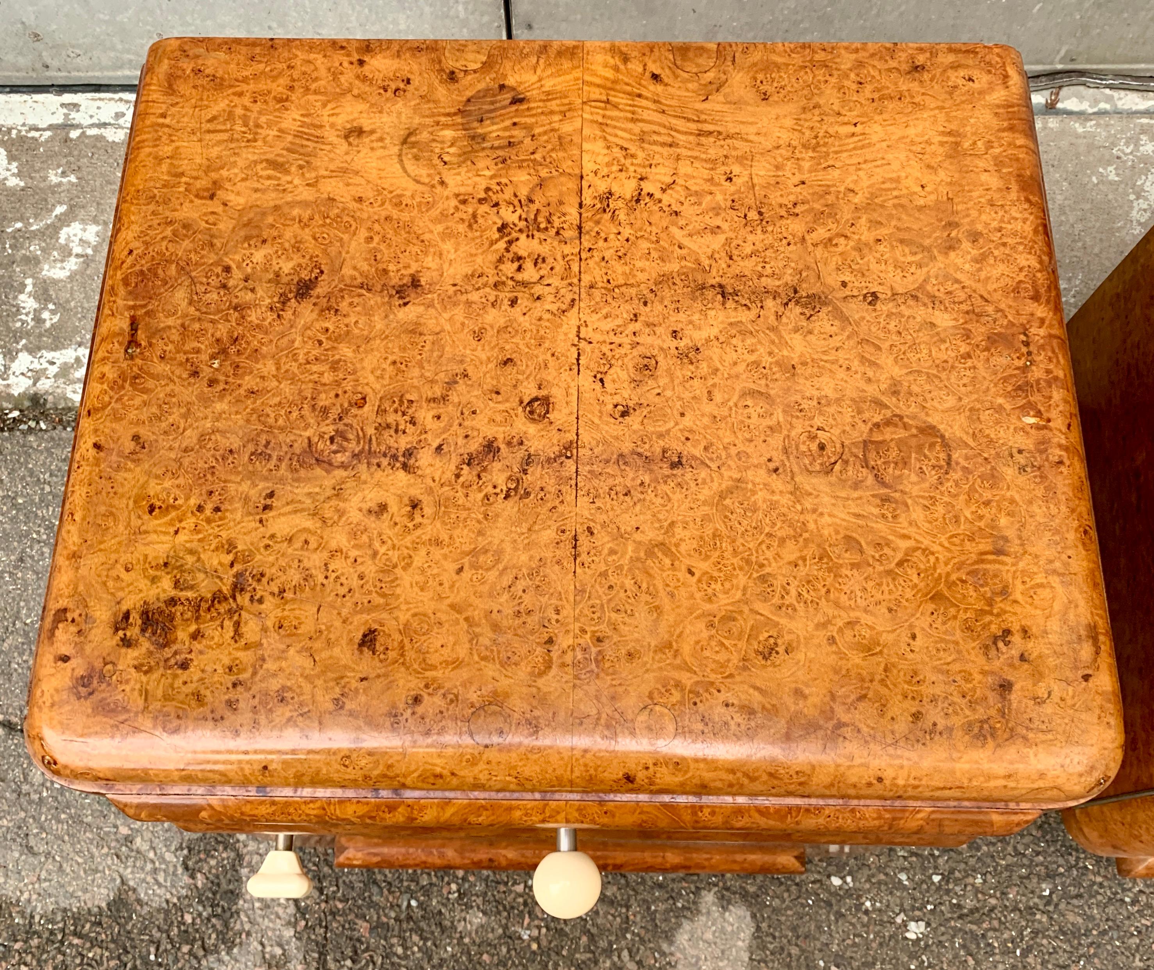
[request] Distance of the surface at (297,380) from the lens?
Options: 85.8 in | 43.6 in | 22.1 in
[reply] 22.1 in
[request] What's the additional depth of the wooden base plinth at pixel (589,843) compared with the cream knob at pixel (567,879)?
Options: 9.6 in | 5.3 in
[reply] 5.3 in
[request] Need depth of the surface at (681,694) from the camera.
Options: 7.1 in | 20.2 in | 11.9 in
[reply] 20.2 in
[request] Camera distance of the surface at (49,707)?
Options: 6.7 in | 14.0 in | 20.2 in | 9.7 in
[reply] 20.2 in
